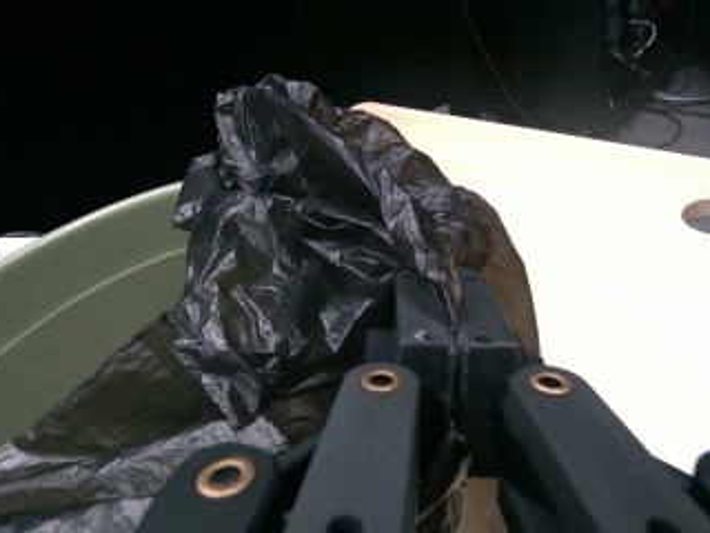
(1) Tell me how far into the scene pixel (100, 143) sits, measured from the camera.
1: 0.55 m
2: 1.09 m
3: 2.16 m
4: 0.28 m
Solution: 2: 1.09 m
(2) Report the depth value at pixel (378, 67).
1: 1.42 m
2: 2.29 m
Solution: 1: 1.42 m
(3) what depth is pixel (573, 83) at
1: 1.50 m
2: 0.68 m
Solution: 1: 1.50 m
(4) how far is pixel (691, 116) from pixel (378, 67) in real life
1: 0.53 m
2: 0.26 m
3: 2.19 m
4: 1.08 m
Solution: 4: 1.08 m
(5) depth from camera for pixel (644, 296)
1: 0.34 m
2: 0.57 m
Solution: 1: 0.34 m
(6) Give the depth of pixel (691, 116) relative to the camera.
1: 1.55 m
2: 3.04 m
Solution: 1: 1.55 m
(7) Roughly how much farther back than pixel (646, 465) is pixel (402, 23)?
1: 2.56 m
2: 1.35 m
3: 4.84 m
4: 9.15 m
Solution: 2: 1.35 m
